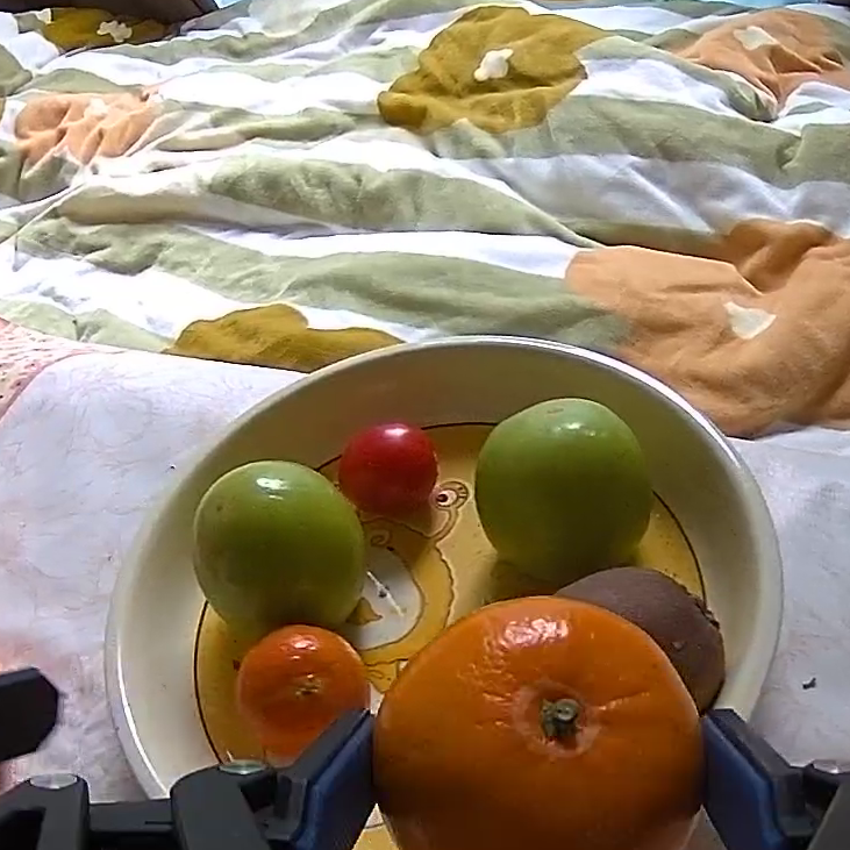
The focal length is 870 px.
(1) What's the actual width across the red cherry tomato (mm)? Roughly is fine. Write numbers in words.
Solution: Thirty-four millimetres.
